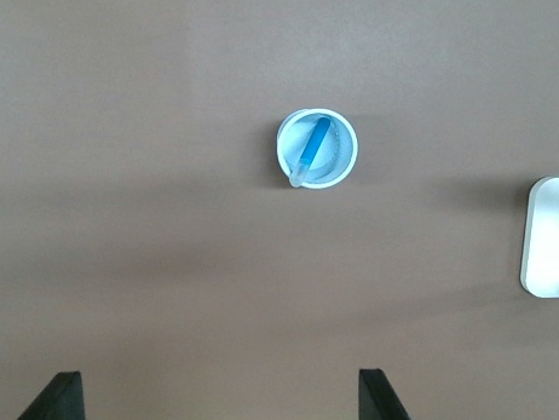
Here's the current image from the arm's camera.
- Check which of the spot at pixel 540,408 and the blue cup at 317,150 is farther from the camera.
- The farther one is the spot at pixel 540,408.
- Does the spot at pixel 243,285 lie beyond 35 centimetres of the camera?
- yes
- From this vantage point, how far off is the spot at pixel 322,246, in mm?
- It's about 648 millimetres away.
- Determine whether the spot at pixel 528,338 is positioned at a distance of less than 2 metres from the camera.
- yes
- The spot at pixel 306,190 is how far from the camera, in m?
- Looks like 0.631 metres.
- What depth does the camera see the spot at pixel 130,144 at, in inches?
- It's 23.9 inches away.
